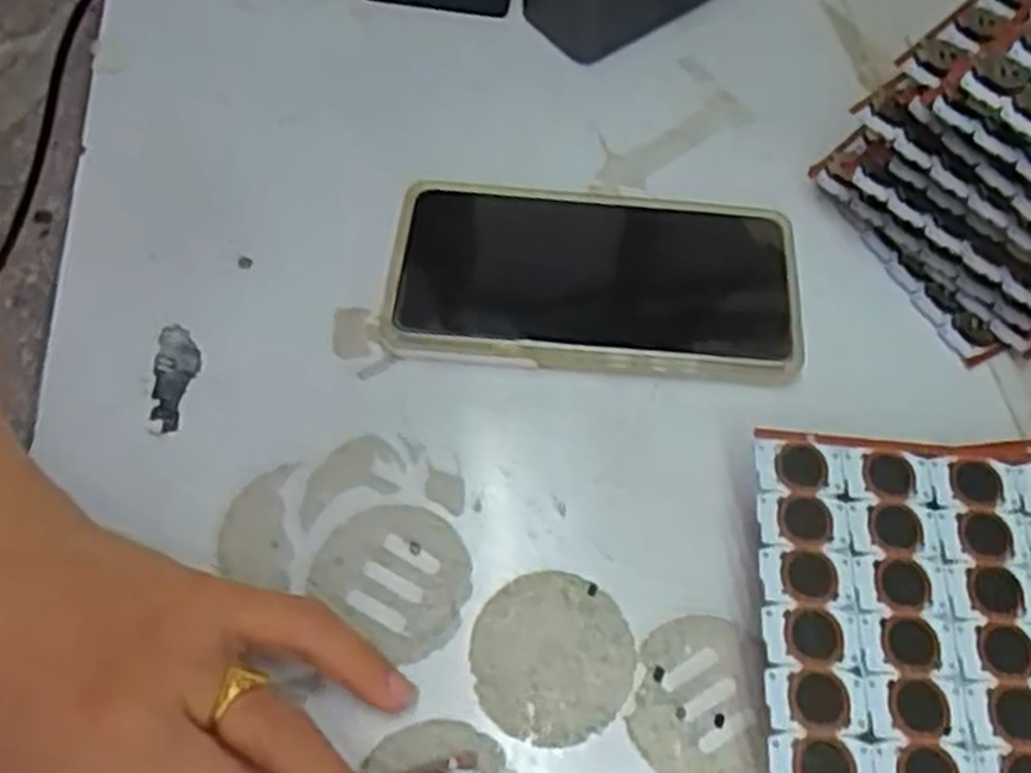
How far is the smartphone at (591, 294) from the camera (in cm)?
39.3
